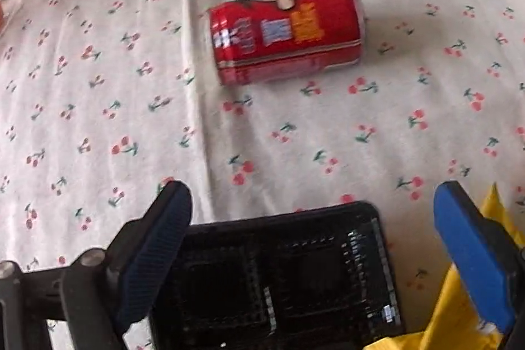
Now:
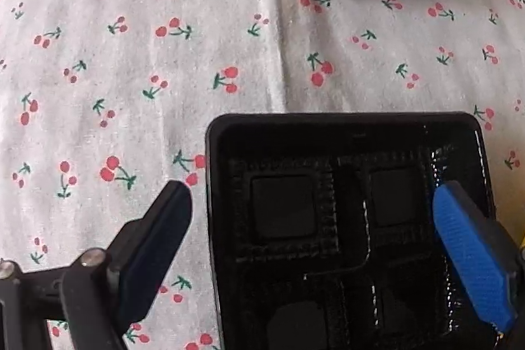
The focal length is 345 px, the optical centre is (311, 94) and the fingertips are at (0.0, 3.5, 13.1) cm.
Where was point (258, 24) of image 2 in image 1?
[187, 136]
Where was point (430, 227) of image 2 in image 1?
[347, 300]
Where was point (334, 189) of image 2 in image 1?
[258, 272]
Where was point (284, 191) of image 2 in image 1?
[215, 276]
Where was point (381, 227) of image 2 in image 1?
[303, 301]
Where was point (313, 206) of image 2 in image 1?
[243, 286]
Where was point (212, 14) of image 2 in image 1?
[151, 130]
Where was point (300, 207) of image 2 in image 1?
[230, 288]
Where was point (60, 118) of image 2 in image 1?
[53, 223]
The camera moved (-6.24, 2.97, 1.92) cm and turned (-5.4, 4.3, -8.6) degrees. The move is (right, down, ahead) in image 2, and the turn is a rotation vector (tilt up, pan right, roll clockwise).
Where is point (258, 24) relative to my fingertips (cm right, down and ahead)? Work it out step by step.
In image 1: (187, 136)
Lens distortion: small
With the camera's turn undone = (187, 136) rotated by (5.4, -4.3, 8.6) degrees = (155, 83)
Parallax in x = 155 - 258 = -103 px
Pixels from centre = 155 - 311 = -156 px
Depth = (focal length × move right - pixels from centre × move ahead) / parallax = (345 × (-6.24) - (-156) × 1.92) / (-103) = (-2152.8 - (-299.52)) / (-103) = -1853.28 / (-103) = 18.0 cm
Right of the camera = (x - centre x) × depth / focal length = (258 - 311) × 18.0 / 345 = -2.8 cm
Down from the camera = (y - centre y) × depth / focal length = (24 - 94) × 18.0 / 345 = -3.7 cm
Offset = (right, down, depth) - fingertips = (-2.8, -3.7, 18.0) - (0.0, 3.5, 13.1) = (-2.8, -7.2, 4.9) cm
Would the fingertips close on that exact spot? no
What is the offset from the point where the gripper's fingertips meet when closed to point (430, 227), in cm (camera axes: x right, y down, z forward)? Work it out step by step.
In image 1: (347, 300)
Lens distortion: too large to triangulate
Depth ≈ 14.3 cm
Right of the camera ≈ 5.4 cm
Down from the camera ≈ 6.1 cm
Offset = (right, down, depth) - fingertips = (5.4, 6.1, 14.3) - (0.0, 3.5, 13.1) = (5.4, 2.6, 1.2) cm
Would the fingertips close on that exact spot? no
